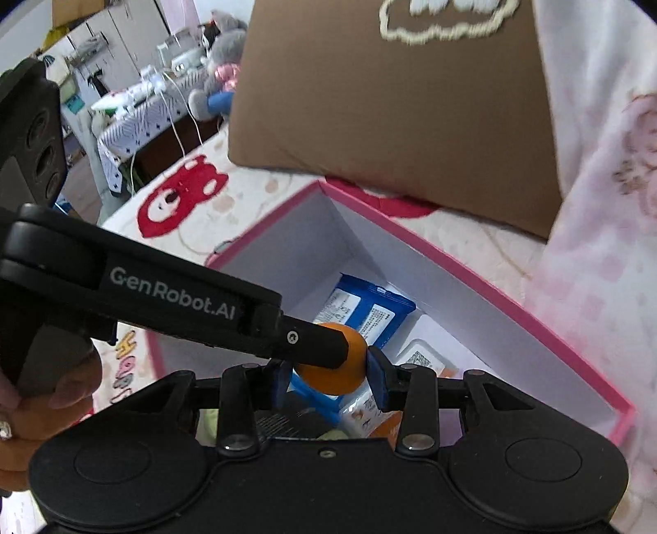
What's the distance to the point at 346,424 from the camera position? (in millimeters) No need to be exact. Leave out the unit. 207
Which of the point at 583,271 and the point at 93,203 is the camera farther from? point at 93,203
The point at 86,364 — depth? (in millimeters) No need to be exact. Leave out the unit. 86
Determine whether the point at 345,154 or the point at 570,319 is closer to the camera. point at 570,319
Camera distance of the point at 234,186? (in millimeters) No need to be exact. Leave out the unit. 509
